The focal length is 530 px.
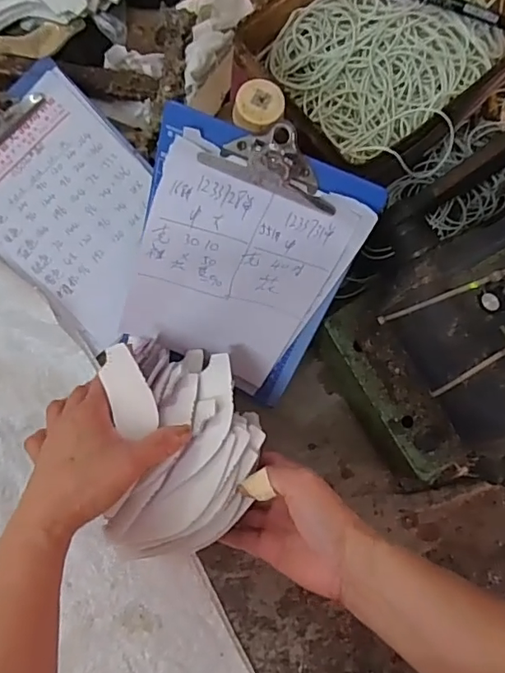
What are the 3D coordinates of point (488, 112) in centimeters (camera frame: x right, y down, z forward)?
(22.4, -21.2, 50.0)

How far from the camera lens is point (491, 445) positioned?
345 mm

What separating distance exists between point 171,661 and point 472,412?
12.33 inches

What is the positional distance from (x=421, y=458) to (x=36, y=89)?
44.3cm

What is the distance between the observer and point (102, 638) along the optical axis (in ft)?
1.410

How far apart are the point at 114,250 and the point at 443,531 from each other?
38.3 centimetres

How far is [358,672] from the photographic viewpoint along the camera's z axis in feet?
1.456

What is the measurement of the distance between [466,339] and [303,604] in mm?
273

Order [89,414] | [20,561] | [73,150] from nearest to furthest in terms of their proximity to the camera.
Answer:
[20,561] → [89,414] → [73,150]

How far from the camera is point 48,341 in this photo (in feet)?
1.497

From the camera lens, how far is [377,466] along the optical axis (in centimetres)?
47.1

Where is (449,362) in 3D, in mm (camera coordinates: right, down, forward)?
(127, 17, 341)

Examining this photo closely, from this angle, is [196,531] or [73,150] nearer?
[196,531]

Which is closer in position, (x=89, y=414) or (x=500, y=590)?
(x=89, y=414)

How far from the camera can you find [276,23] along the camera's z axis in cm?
41.1

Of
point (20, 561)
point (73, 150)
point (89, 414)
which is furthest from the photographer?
point (73, 150)

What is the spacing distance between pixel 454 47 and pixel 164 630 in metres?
0.522

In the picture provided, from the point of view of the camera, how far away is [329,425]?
47.3 centimetres

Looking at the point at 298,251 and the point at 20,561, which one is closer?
the point at 20,561

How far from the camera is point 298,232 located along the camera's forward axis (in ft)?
1.142

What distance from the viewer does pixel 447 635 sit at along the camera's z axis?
0.287 meters

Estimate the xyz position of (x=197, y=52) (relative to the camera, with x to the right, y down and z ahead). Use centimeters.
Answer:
(-4.9, -25.3, 46.9)

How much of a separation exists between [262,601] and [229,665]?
5.5 centimetres
